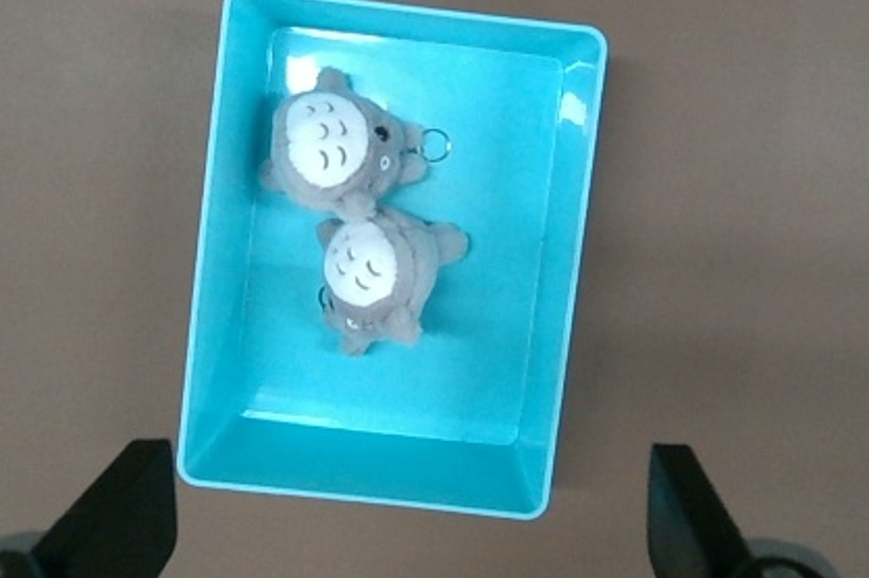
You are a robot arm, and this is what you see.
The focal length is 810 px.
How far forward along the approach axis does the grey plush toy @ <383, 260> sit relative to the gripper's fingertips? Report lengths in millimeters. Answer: 371
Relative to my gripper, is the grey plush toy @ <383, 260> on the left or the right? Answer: left
